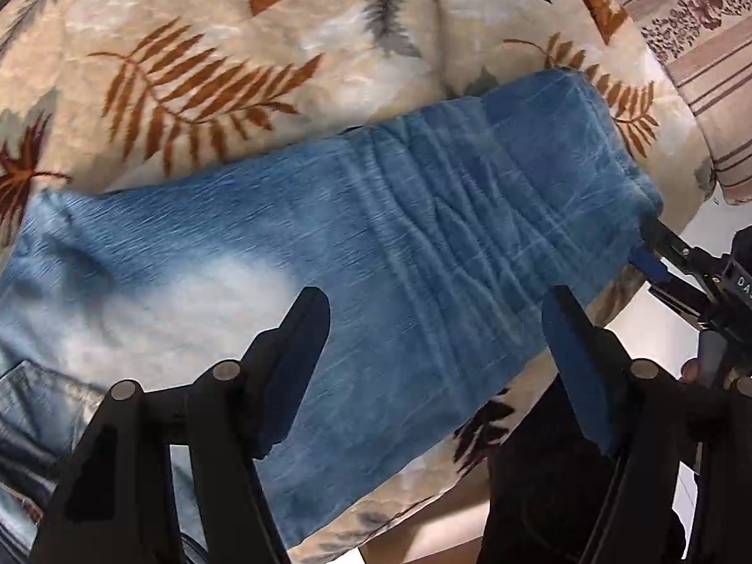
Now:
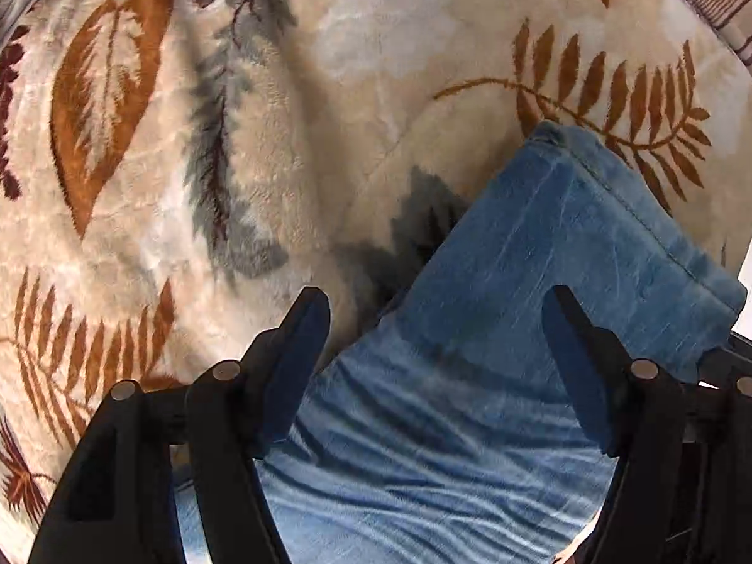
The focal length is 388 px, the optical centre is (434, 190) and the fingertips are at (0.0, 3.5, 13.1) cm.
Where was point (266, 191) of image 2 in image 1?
[418, 29]
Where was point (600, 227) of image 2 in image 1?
[581, 119]
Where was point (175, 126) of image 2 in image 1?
out of view
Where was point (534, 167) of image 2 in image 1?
[552, 72]
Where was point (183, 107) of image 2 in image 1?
out of view
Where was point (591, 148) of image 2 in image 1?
[582, 78]
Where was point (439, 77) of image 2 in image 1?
[508, 33]
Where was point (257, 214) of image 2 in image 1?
[411, 34]
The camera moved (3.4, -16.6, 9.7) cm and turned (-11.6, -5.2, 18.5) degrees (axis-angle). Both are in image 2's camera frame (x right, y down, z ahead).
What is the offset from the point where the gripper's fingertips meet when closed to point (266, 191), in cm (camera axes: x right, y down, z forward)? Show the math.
Match in image 1: (418, 29)
Lens distortion: small
With the camera's turn undone = (418, 29) rotated by (11.6, 5.2, -18.5) degrees = (384, -61)
Disparity in y = -61 - 191 = -252 px
Pixels from centre = -61 - 190 = -251 px
Depth = (focal length · move down - pixels from centre · move ahead) / disparity = (388 · (-16.6) - (-251) · 9.7) / (-252) = (-6440.8 - (-2434.7)) / (-252) = -4006.1 / (-252) = 15.9 cm
Right of the camera ≈ -7.4 cm
Down from the camera ≈ 0.1 cm
From the fingertips = (right, down, depth) - fingertips = (-7.4, 0.1, 15.9) - (0.0, 3.5, 13.1) = (-7.4, -3.4, 2.8) cm
Between the fingers? no
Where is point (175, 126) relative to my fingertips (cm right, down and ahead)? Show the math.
Match in image 1: out of view, so can't triangulate
Estimated depth ≈ 16.4 cm
Right of the camera ≈ -13.2 cm
Down from the camera ≈ -3.2 cm
From the fingertips = (right, down, depth) - fingertips = (-13.2, -3.2, 16.4) - (0.0, 3.5, 13.1) = (-13.2, -6.7, 3.3) cm
Between the fingers? no
